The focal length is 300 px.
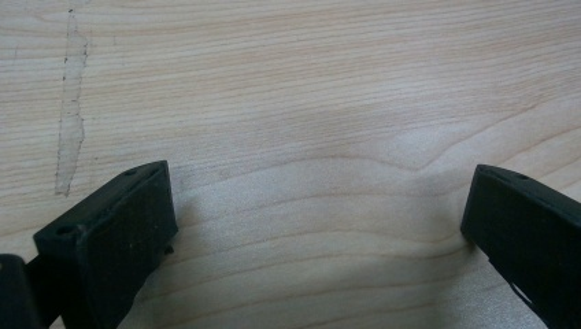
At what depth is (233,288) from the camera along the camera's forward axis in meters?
0.098

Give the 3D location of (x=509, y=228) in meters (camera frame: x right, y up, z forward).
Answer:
(0.053, -0.015, 0.072)

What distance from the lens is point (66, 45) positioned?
135mm

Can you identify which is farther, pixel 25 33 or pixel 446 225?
pixel 25 33

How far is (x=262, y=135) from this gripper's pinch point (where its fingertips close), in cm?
2.9

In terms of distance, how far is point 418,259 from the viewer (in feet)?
0.335

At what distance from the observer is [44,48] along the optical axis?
0.440 feet

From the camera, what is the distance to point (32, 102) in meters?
0.122

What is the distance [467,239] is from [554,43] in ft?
0.355

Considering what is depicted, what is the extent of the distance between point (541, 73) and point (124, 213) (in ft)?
0.563

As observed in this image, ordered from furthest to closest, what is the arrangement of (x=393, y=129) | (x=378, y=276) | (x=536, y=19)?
1. (x=536, y=19)
2. (x=393, y=129)
3. (x=378, y=276)

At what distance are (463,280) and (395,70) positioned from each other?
0.290 ft

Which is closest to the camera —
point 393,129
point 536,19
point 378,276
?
point 378,276

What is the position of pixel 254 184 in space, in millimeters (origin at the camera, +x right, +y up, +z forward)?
(-14, -7, 112)

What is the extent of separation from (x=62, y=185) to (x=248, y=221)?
0.071m

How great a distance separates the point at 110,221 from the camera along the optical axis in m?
0.061

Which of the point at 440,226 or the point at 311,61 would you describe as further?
the point at 311,61

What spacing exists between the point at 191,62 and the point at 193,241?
79 mm

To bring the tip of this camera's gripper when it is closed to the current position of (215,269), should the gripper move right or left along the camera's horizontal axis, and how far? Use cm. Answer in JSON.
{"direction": "left", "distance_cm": 3.5}

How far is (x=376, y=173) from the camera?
0.114 meters

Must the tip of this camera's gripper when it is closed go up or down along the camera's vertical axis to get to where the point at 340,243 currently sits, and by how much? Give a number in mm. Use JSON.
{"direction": "down", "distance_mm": 20}

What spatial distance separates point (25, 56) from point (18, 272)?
128 mm

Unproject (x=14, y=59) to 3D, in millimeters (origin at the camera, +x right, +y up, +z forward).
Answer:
(-122, 47, 131)

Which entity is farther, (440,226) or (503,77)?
(503,77)

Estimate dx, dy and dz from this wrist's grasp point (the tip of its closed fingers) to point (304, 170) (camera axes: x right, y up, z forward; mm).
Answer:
(-4, 5, 0)

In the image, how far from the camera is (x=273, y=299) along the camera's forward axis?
97 millimetres

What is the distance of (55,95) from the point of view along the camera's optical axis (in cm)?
12.4
